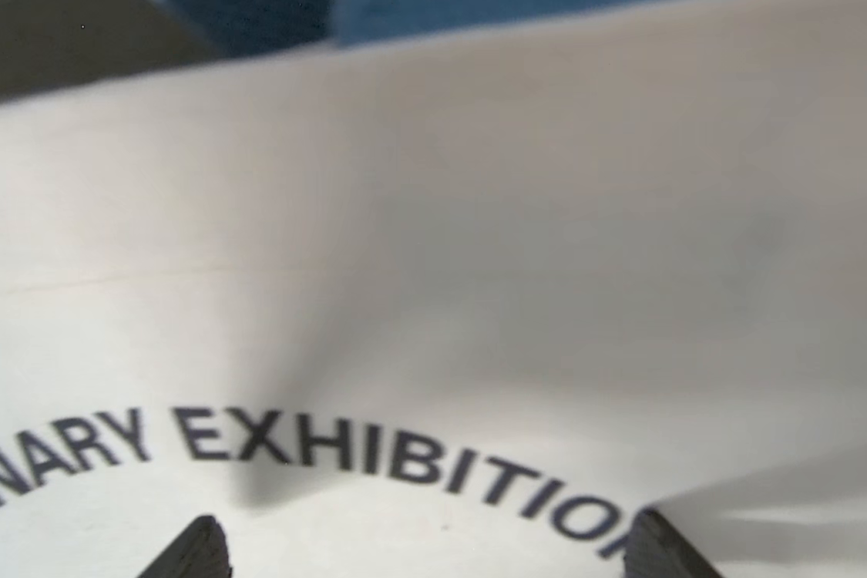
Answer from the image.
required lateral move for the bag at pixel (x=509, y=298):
Right.
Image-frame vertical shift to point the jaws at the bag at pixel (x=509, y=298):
Up.
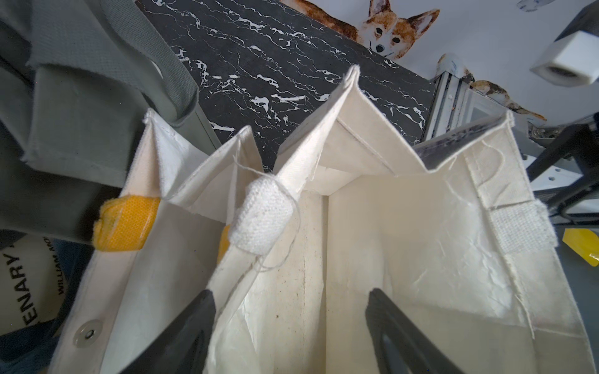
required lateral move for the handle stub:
Left.
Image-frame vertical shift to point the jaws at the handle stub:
Up.
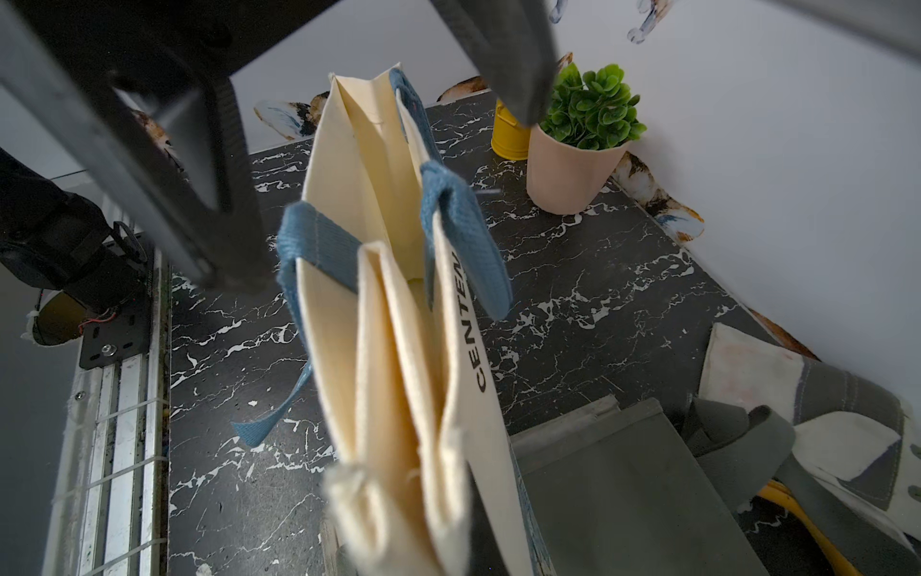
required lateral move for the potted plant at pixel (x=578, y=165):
Right.
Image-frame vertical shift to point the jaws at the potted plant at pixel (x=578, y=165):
Up.
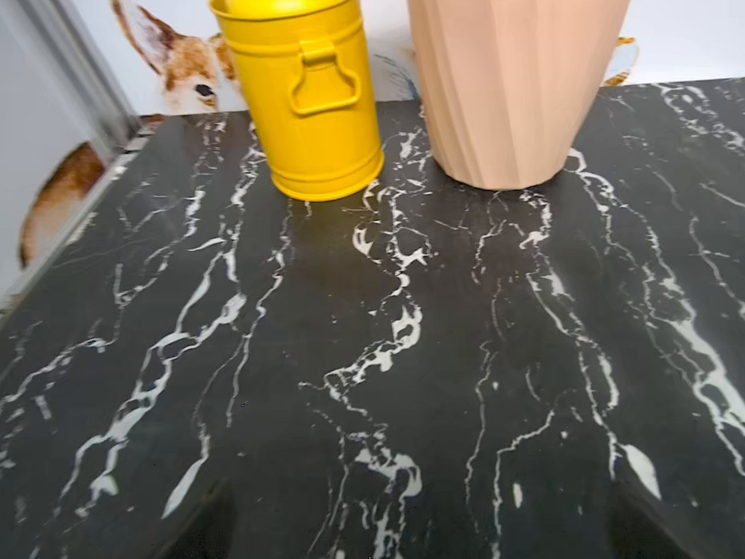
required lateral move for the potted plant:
Right.
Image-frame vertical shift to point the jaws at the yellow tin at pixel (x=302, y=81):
Up.
